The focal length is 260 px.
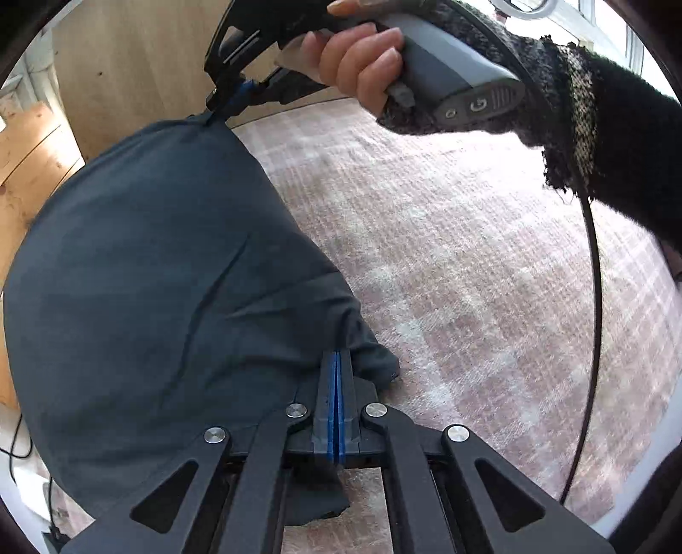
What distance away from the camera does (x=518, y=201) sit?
179 millimetres

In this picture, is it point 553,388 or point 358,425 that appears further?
point 553,388

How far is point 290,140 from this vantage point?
0.254 m

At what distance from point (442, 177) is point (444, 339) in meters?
0.142

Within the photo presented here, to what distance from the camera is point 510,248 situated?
155 mm

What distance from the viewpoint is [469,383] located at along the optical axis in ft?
0.379

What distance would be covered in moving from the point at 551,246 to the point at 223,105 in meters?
0.265

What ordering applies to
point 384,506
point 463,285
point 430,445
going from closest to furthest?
1. point 430,445
2. point 384,506
3. point 463,285

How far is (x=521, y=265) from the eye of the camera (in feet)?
0.484

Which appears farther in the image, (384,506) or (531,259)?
(531,259)

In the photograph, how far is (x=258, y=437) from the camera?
61mm

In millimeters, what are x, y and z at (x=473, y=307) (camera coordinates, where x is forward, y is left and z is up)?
(137, -78, -12)

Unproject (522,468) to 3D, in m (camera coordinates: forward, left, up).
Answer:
(0.086, -0.096, -0.096)

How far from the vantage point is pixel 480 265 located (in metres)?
0.151

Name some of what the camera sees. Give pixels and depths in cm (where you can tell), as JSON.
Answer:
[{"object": "slate-blue garment", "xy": [141, 273]}, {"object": "pink plaid blanket", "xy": [490, 264], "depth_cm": 15.0}]

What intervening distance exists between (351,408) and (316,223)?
5.29 inches

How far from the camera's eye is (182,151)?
12.9cm

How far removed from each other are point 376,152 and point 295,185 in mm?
84
